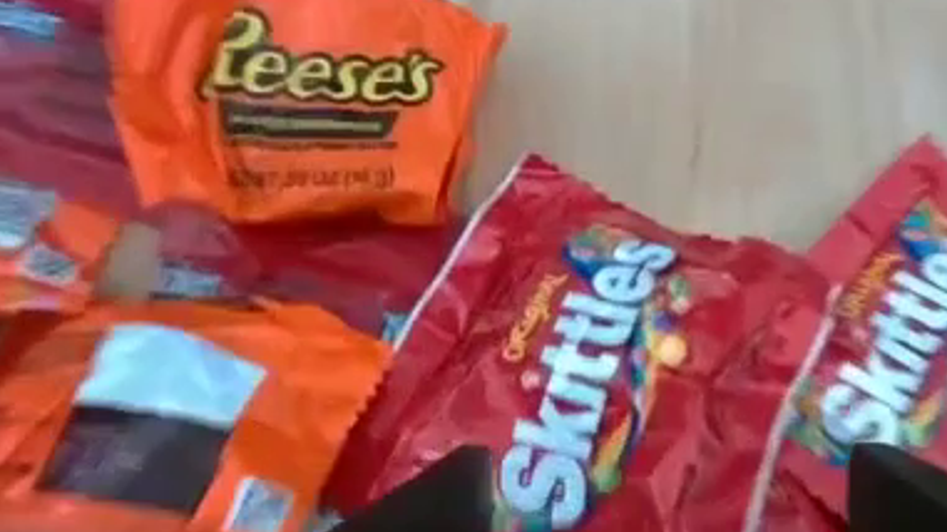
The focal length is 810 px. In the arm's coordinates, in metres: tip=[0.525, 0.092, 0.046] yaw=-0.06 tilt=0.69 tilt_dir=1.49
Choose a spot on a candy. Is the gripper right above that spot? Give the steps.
Candy: at (617, 381)
Where the gripper would land: (658, 495)
Offset right in the picture ~ -0.006 m
Offset up in the picture ~ 0.020 m
Picture right, in the arm's axes = (cos(yaw), sin(yaw)) = (cos(-0.06), sin(-0.06)) = (0.998, -0.060)
Picture up, in the arm's axes = (-sin(yaw), cos(yaw)) = (0.060, 0.998)
Move = offset right * picture right + offset up * picture up = -0.006 * (0.998, -0.060) + 0.020 * (0.060, 0.998) = (-0.005, 0.020) m
Target = tip + move = (0.525, 0.092) + (-0.005, 0.020) = (0.520, 0.112) m
Length of the move = sqrt((-0.005)**2 + 0.020**2) = 0.021 m
Lined up (within 0.02 m)? 0.021 >= 0.02, so no
